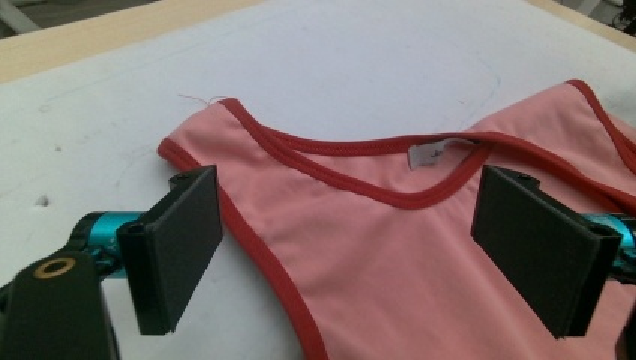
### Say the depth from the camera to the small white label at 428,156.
The camera is 8.1in from the small white label at 428,156.

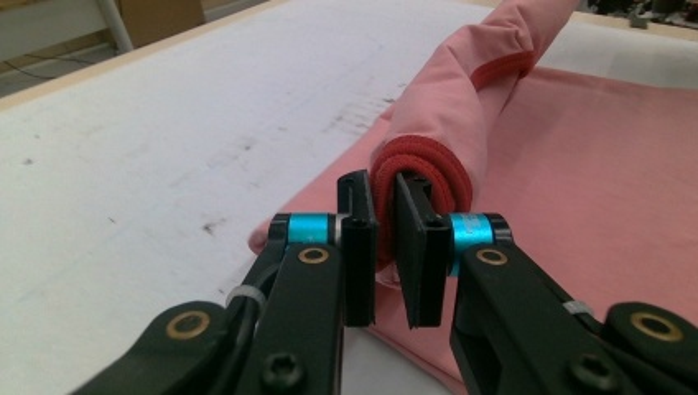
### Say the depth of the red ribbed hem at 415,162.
The camera is 4.6in from the red ribbed hem at 415,162.

